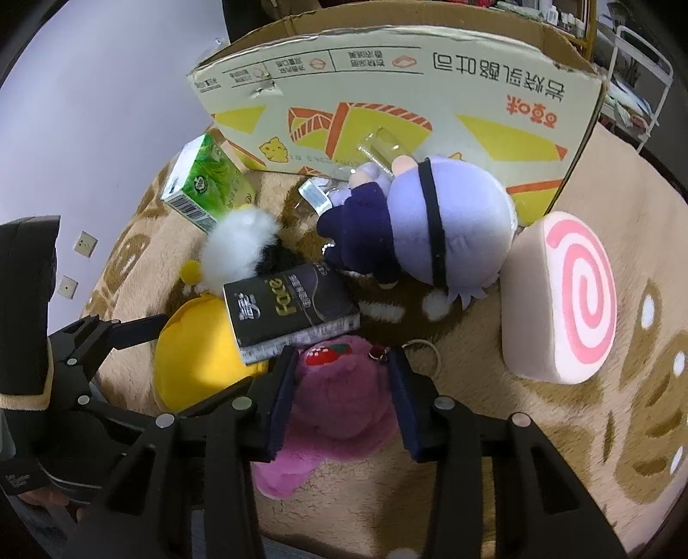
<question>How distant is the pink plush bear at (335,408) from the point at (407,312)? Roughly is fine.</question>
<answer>74 mm.</answer>
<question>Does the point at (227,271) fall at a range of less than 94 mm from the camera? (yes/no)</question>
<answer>No.</answer>
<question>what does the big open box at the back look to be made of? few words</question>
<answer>Printed cardboard</answer>
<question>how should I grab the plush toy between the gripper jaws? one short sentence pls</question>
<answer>Close the jaws gently around its soft body, avoiding the metal ring.</answer>
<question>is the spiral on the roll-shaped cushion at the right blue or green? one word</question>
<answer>Pink</answer>
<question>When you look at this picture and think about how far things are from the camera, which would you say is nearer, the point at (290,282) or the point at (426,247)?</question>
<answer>The point at (426,247).</answer>
